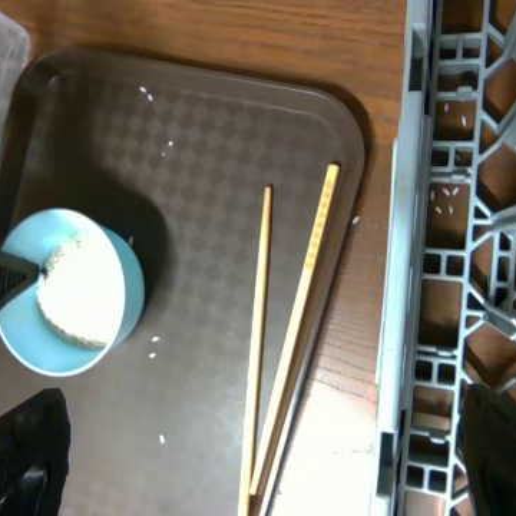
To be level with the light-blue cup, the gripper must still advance 230mm.
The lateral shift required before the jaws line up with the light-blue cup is 181mm to the left.
